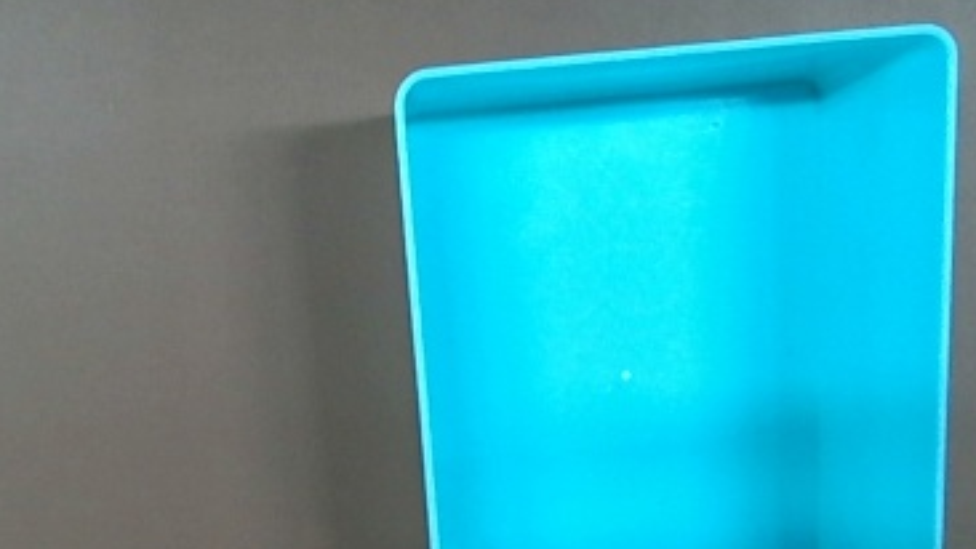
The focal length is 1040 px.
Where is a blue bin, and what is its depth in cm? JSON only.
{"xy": [676, 387], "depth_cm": 56.5}
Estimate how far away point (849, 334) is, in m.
0.557
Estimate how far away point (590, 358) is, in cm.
56.0
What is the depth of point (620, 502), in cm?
57.8
